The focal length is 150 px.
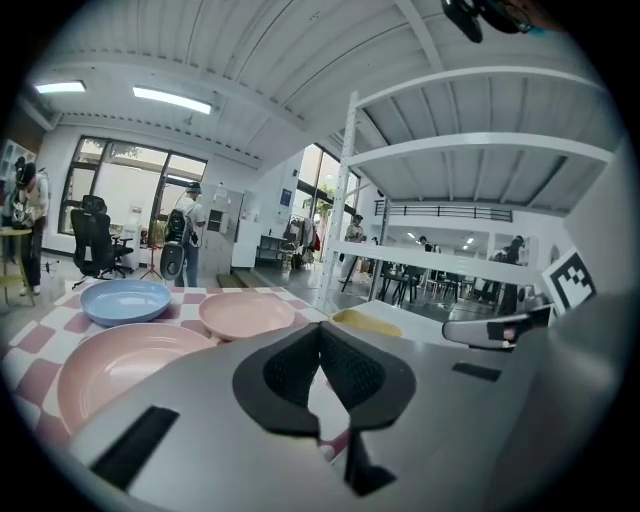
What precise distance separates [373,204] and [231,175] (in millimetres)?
6446

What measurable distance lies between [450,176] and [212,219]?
334.0 cm

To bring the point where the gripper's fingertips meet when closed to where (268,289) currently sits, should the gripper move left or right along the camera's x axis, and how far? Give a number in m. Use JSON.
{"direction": "left", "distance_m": 0.233}

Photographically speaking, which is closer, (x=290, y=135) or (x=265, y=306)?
(x=265, y=306)

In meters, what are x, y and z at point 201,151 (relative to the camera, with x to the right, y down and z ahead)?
(-2.545, -2.172, 2.446)

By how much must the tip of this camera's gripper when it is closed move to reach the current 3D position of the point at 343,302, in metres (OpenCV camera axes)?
(0.360, 0.695, 1.973)

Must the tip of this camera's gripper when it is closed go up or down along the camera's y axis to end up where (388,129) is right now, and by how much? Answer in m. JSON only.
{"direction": "up", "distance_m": 0.878}

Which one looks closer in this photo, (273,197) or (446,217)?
(273,197)

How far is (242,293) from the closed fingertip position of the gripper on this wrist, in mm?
437

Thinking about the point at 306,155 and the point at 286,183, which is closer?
the point at 286,183

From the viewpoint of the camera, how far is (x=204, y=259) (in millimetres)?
2516

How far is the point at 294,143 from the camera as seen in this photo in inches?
90.78

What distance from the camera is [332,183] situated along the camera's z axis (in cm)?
577.9

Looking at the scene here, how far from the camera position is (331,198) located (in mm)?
5793

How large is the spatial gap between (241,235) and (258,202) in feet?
2.78

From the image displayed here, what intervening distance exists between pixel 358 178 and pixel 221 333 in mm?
8129

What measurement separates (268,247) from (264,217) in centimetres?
78.2

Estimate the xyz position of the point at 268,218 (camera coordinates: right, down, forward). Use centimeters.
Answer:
(-128.8, -83.8, 378.1)

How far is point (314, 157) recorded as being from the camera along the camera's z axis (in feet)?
16.30

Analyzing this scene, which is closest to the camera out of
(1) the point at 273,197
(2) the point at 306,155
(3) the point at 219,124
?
(3) the point at 219,124

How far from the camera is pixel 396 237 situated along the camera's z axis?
24.953 ft

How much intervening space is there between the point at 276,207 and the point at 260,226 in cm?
95.2

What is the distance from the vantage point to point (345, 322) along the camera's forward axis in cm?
41.1

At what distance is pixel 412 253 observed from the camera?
17.10 inches

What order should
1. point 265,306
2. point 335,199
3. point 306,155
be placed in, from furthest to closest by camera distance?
point 306,155 > point 335,199 > point 265,306

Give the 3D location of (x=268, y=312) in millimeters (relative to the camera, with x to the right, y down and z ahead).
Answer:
(-149, 188, 425)

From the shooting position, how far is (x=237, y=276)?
265.5cm
